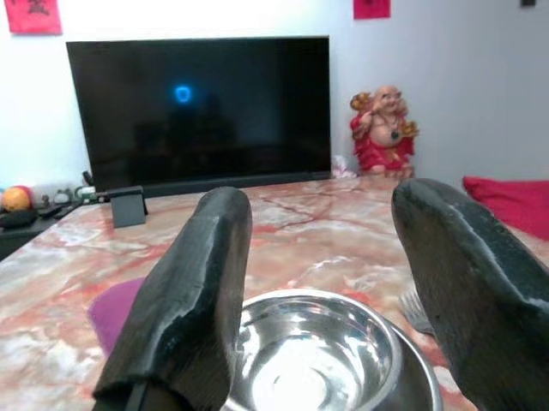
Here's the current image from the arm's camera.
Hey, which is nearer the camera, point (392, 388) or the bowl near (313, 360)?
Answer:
Point (392, 388).
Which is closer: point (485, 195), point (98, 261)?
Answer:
Point (98, 261).
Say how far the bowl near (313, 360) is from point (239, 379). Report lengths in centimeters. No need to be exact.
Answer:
~7 centimeters.
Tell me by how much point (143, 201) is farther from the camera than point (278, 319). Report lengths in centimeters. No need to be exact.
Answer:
~45 centimeters.
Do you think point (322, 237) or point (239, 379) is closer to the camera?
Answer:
Point (239, 379).
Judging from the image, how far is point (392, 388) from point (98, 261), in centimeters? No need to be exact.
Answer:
~50 centimeters.
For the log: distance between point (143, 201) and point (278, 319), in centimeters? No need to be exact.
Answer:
~55 centimeters.
